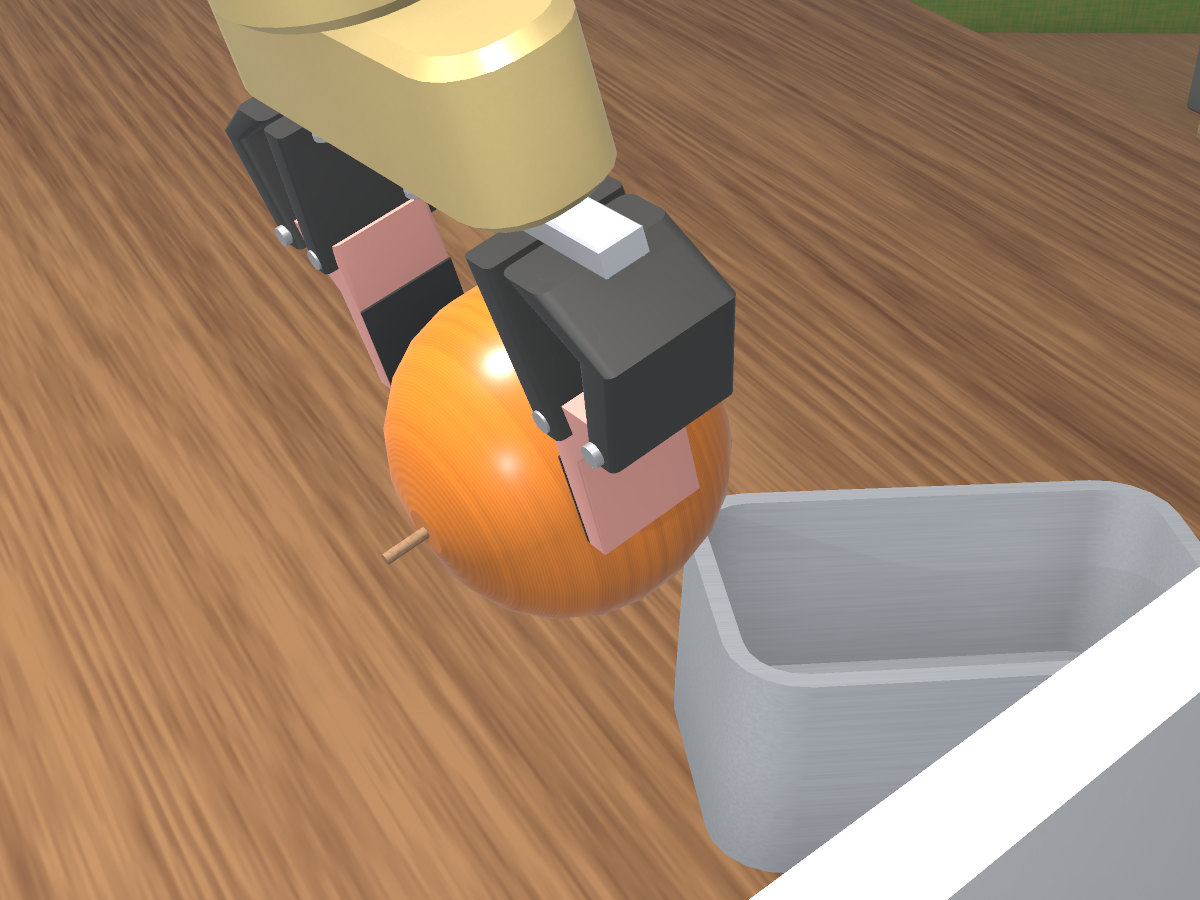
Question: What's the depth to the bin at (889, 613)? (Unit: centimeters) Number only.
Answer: 56.3

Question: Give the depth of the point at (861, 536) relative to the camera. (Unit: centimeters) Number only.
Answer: 54.6

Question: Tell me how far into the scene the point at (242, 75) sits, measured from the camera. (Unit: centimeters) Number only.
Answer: 34.7

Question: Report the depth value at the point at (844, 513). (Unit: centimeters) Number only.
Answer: 54.1

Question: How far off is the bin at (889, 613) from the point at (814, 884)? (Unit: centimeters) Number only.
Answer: 38.8

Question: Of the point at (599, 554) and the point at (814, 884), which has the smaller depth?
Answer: point at (814, 884)

